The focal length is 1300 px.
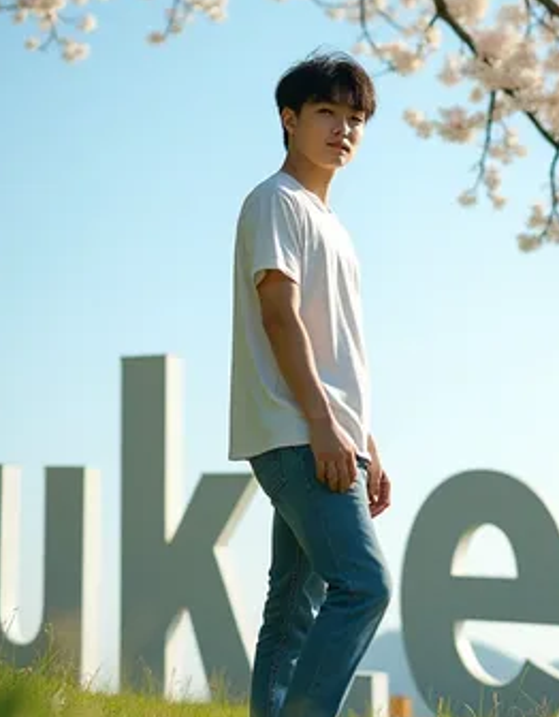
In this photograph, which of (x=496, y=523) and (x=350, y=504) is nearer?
(x=350, y=504)

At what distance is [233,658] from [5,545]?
1985 mm

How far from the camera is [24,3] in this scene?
9074 millimetres

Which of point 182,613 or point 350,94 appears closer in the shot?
point 350,94

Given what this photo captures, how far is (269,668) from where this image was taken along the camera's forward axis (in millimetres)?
3310

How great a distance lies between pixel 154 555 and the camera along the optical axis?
8234mm

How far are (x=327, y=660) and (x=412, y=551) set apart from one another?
16.2 feet

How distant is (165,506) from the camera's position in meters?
8.23

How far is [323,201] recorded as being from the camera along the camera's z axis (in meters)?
3.39

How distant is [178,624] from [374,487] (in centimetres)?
491

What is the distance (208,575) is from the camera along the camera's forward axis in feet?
26.5

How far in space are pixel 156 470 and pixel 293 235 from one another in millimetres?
5344

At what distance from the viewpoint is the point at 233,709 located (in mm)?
5788

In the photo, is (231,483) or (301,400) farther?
(231,483)

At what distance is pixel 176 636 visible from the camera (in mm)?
8278

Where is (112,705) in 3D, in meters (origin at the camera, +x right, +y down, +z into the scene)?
(-0.61, 1.27, 4.83)

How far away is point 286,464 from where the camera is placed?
10.0ft

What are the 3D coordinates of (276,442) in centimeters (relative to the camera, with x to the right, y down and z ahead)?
(-1, 20, 305)

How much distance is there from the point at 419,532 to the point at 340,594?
4.92 metres

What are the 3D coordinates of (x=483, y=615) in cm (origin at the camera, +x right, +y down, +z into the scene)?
(119, 149, 758)

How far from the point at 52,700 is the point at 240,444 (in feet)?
3.17
